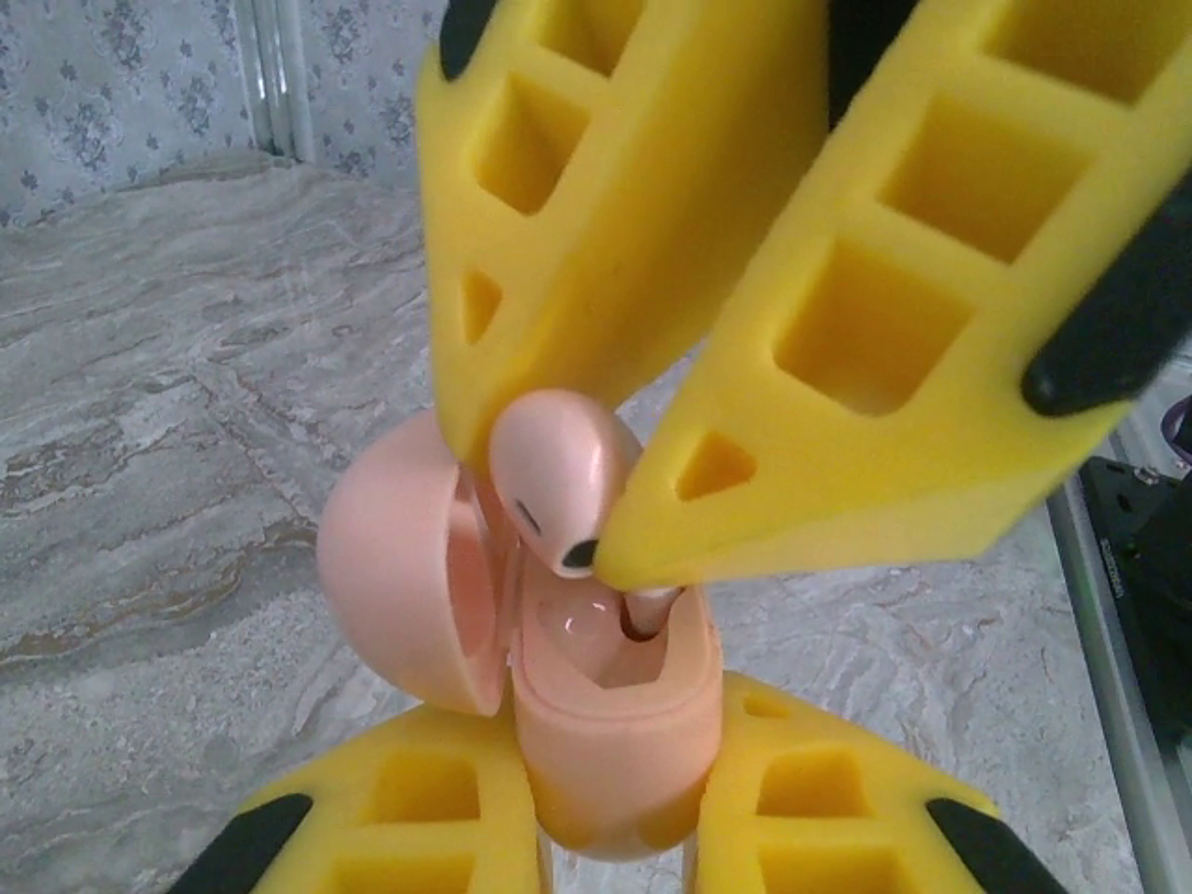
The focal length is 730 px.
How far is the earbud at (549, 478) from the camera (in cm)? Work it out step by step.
Physical size ≈ 1.4 cm
Opposite edges: (524, 540), (584, 396)
Size in the image = √((584 − 524)² + (540 − 396)²) = 156 px
Depth = focal length × physical size ÷ size in the image = 730 × 1.4 ÷ 156 = 6.6 cm
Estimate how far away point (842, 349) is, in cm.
6.1
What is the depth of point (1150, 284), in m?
0.041
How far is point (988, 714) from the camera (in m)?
0.304
